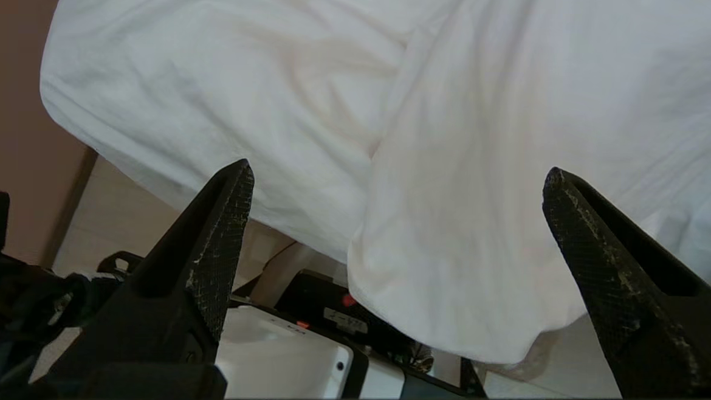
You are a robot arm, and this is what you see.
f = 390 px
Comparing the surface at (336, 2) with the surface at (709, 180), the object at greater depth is the surface at (336, 2).
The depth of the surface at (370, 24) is 461mm.
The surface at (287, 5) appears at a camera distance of 492mm.
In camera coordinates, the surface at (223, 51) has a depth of 510mm.
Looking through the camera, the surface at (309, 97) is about 473mm away.
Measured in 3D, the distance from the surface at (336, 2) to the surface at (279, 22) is 77mm.
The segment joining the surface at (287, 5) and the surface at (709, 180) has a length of 496mm.
